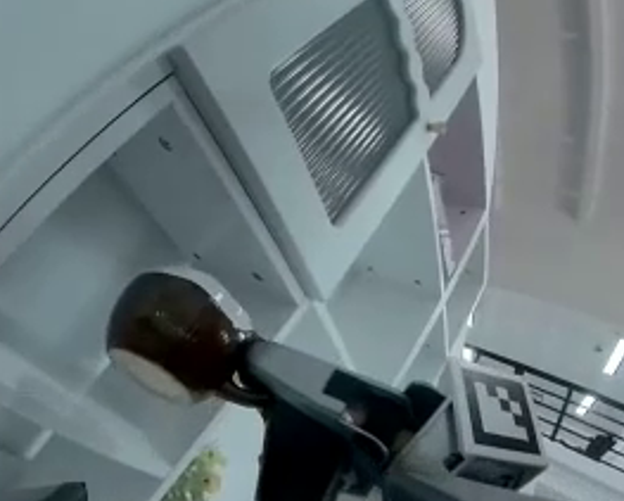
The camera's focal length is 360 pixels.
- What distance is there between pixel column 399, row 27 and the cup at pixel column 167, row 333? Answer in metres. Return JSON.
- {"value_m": 0.467}
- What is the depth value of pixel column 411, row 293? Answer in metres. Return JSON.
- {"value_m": 0.864}
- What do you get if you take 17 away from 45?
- 28
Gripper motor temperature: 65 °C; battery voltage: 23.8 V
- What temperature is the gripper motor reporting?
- 65 °C
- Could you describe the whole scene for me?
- A gripper is holding a glossy dark brown cup by its handle in front of a pale cabinet with open compartments and ribbed, see-through door panels. A block with a black-and-white square marker is attached near the gripper. In the background there are ceiling lights and a dark railing or frame.
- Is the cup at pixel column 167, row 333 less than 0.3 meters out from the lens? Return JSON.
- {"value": true}
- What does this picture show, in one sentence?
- It shows a gripper holding a shiny brown cup beside a light-coloured cabinet with open shelves.
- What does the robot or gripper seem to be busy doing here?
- Moving a cup at a cabinet
